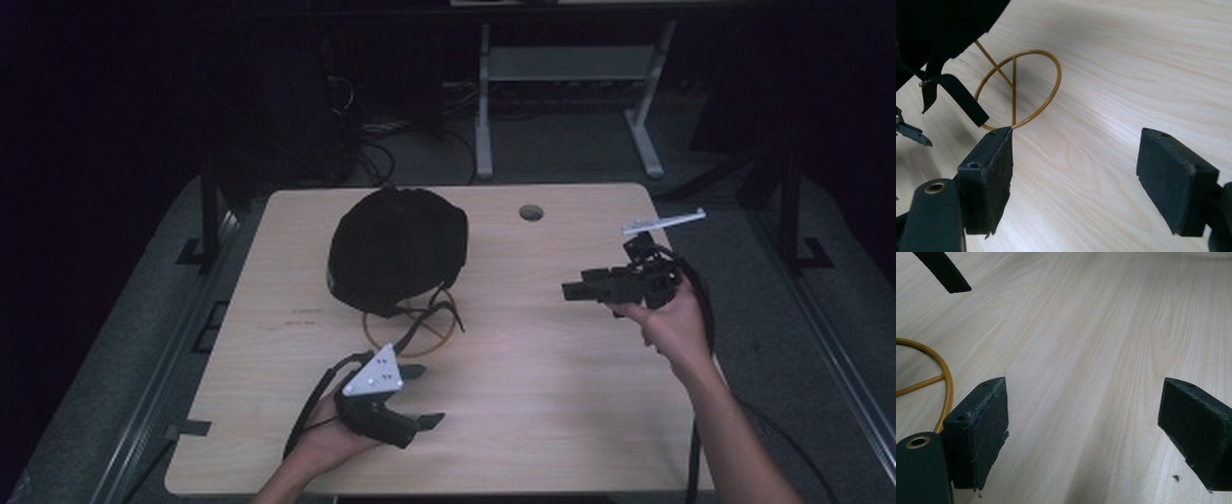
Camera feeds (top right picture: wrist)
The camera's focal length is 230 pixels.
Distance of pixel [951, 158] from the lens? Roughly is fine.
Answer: Depth: 33 cm.
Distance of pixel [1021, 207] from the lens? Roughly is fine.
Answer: Depth: 25 cm.
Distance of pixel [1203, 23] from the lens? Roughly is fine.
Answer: Depth: 29 cm.
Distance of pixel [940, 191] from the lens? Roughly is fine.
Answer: Depth: 6 cm.
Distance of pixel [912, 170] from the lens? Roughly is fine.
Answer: Depth: 35 cm.
